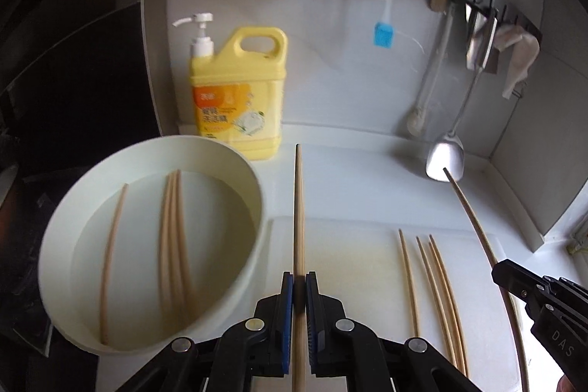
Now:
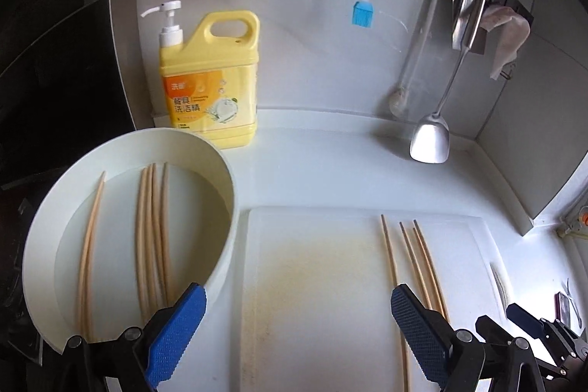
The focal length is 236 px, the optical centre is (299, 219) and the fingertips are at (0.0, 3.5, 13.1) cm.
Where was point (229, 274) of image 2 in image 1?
[251, 282]
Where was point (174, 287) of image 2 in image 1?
[196, 289]
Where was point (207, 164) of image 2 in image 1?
[234, 173]
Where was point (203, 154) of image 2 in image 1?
[231, 164]
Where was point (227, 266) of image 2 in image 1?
[250, 274]
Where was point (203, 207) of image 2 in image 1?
[227, 215]
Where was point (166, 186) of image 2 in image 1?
[191, 192]
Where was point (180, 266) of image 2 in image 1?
[202, 270]
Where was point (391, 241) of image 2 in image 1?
[408, 254]
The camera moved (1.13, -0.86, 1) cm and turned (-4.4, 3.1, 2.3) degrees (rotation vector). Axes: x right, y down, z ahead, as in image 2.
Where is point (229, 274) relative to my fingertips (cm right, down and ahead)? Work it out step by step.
Match in image 1: (251, 282)
Lens distortion: too large to triangulate
Depth by eye ≈ 23.5 cm
Right of the camera ≈ -7.3 cm
Down from the camera ≈ 5.7 cm
From the fingertips = (right, down, depth) - fingertips = (-7.3, 5.7, 23.5) - (0.0, 3.5, 13.1) = (-7.3, 2.2, 10.4) cm
If I closed now, would that point be between the fingertips? no
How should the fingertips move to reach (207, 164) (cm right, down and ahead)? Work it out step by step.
Match in image 1: (234, 173)
Lens distortion: small
With the camera's turn undone = (234, 173) rotated by (4.4, -3.1, -2.3) degrees = (216, 156)
Disparity in x = 216 - 207 = 9 px, too small to triangulate
Depth by eye ≈ 26.7 cm
Right of the camera ≈ -11.1 cm
Down from the camera ≈ -6.8 cm
From the fingertips = (right, down, depth) - fingertips = (-11.1, -6.8, 26.7) - (0.0, 3.5, 13.1) = (-11.1, -10.3, 13.6) cm
If I closed now, would that point be between the fingertips? no
